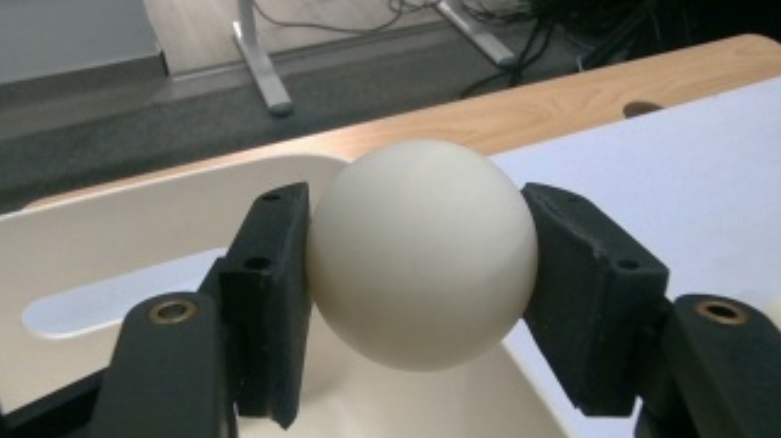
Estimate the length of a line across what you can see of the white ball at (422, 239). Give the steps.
True span ≈ 4.4 cm
Edges: (422, 142), (422, 368)
Span in pixels = 368 - 142 = 226 px
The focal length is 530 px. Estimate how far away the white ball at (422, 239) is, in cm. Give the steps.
Distance = focal length · true span / span in pixels = 530 · 4.4 / 226 = 10.3 cm
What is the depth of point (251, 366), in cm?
8.5
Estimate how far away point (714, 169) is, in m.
0.427
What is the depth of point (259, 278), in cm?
7.9
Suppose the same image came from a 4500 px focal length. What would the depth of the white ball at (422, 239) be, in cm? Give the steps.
Distance = focal length · true span / span in pixels = 4500 · 4.4 / 226 = 87.6 cm
